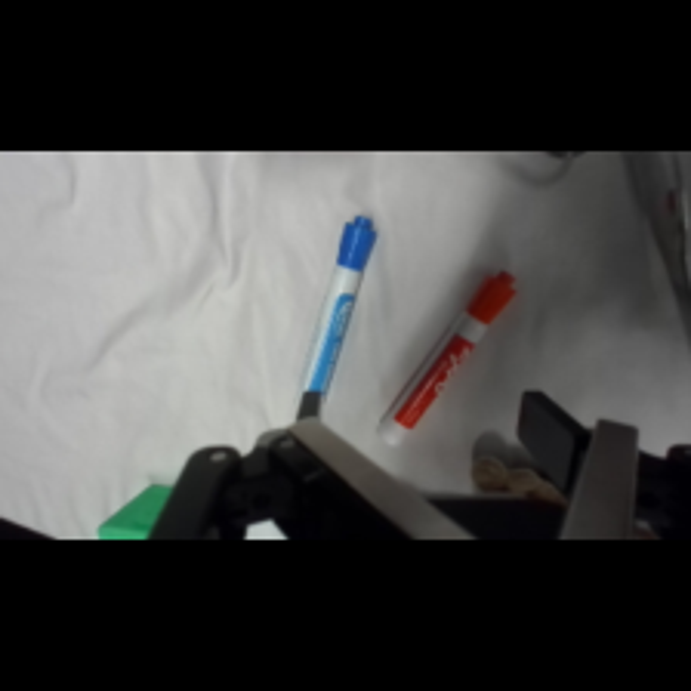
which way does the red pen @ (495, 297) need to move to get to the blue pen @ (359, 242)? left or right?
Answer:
left
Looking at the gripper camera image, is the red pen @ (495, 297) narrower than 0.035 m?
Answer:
yes
